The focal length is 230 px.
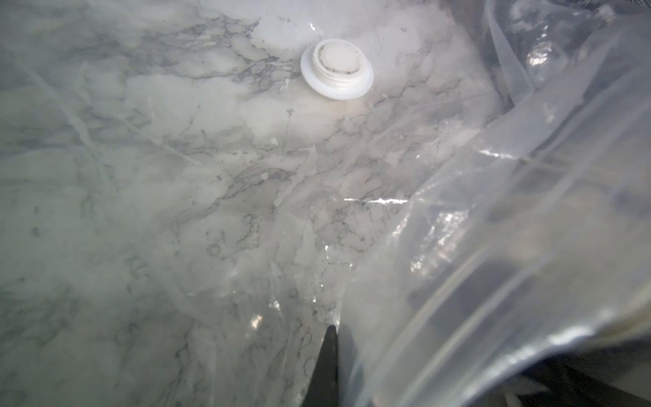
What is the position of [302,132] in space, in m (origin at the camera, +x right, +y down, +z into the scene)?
(-0.020, -0.046, 0.152)

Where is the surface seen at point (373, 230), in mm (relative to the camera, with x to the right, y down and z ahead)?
(27, 15, 149)

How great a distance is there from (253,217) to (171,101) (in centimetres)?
7.8

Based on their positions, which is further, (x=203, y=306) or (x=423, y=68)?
(x=423, y=68)

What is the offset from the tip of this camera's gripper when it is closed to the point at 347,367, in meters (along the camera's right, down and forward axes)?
(0.005, -0.004, -0.025)

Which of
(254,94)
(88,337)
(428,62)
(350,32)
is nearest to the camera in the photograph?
(88,337)

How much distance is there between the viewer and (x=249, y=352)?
0.108m

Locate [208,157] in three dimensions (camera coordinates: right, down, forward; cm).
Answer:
(-6.9, -2.5, 12.7)

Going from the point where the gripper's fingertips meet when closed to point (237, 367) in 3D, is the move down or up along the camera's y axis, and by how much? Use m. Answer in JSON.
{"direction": "down", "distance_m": 0.019}

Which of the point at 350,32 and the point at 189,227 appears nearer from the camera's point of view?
the point at 189,227

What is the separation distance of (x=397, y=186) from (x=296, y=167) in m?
0.075

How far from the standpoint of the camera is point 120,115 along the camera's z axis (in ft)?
0.388

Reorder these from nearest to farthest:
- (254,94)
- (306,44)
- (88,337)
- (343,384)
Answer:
1. (343,384)
2. (88,337)
3. (254,94)
4. (306,44)

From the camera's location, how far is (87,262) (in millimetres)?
98

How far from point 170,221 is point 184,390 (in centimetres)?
7.0

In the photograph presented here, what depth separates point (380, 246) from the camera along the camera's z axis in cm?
14.8

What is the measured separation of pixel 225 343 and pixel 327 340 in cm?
5.5

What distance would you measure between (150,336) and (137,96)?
11.5cm

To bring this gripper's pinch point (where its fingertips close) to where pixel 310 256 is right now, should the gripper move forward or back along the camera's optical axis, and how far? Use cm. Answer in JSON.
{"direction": "forward", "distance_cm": 3.6}

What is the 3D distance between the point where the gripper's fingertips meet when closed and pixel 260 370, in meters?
0.043

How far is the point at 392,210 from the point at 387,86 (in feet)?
0.337

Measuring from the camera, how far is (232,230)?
121 millimetres

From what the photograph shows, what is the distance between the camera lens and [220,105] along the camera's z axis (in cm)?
13.9

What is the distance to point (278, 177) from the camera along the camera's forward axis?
0.452ft

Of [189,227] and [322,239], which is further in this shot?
[322,239]

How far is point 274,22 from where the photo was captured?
17.1 centimetres

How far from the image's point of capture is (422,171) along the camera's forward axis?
178 mm
